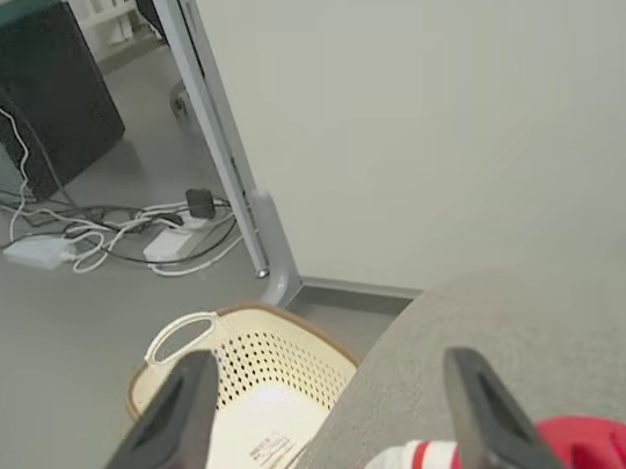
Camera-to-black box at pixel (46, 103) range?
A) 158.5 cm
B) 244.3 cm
A) 158.5 cm
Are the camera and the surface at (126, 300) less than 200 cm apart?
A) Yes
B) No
A) Yes
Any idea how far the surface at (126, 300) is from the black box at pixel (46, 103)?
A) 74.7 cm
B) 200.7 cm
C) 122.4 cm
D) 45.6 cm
A) 74.7 cm
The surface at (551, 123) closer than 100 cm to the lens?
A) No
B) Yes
B) Yes
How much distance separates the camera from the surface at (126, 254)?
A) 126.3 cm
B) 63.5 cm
A) 126.3 cm
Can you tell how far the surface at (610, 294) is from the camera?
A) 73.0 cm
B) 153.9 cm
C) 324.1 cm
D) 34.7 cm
D) 34.7 cm
